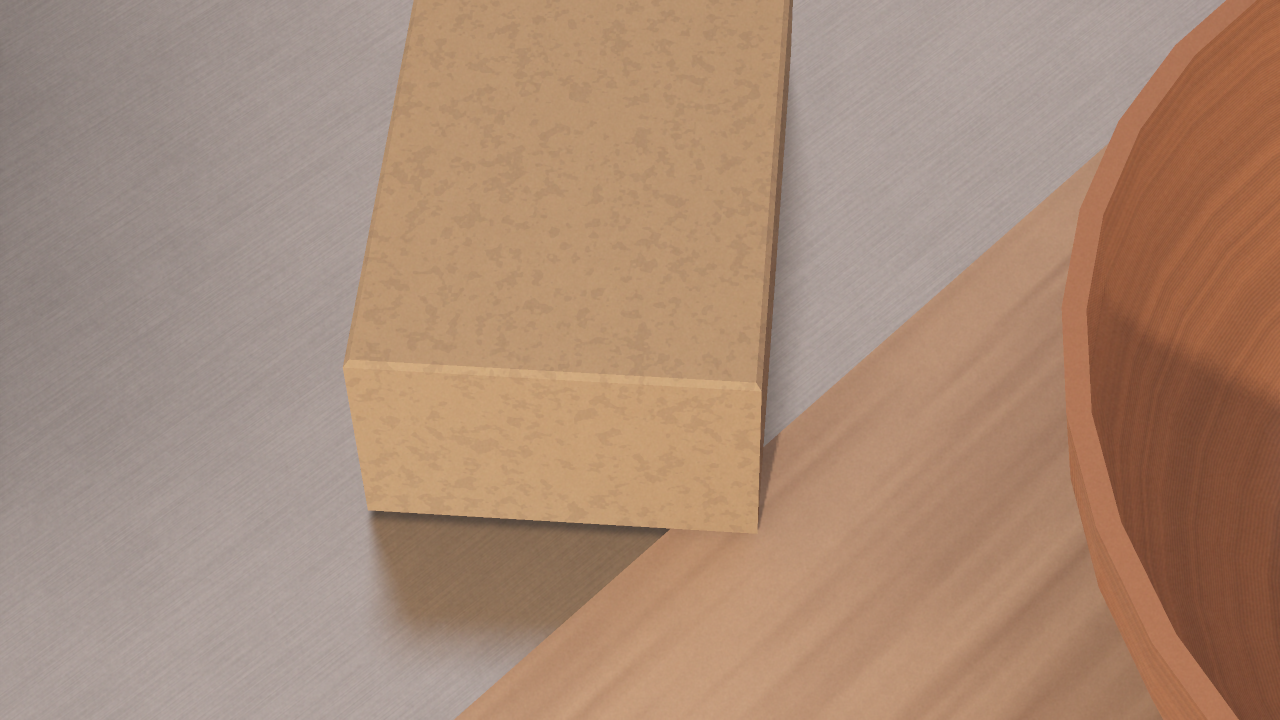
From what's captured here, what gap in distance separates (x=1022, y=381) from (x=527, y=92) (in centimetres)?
8.5

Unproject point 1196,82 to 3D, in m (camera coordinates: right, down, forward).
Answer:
(0.074, -0.037, 0.351)

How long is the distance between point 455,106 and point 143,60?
0.264 ft

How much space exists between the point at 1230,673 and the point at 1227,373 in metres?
0.047

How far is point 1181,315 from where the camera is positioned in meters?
0.361

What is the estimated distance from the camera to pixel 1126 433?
1.130ft

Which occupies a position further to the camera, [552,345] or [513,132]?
[513,132]

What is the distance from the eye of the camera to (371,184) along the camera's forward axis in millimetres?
423

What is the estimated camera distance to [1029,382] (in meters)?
0.396

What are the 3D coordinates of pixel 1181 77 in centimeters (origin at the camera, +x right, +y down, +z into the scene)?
(7.1, -3.7, 34.6)

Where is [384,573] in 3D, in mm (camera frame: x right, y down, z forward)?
(-36, 30, 378)

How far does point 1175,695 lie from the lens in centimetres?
29.4

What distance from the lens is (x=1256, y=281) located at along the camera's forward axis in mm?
373

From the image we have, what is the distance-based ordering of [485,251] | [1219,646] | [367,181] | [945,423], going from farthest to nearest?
[367,181] → [945,423] → [485,251] → [1219,646]

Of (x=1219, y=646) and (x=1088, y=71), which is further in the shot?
(x=1088, y=71)

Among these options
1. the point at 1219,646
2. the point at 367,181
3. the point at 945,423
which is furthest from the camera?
the point at 367,181

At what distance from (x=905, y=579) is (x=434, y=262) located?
8.0 centimetres

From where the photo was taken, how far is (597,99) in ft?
1.260

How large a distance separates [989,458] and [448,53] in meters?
0.099

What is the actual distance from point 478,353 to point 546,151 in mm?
37

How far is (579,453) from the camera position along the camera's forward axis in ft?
1.205

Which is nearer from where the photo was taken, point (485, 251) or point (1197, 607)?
point (1197, 607)

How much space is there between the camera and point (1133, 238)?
0.348 meters
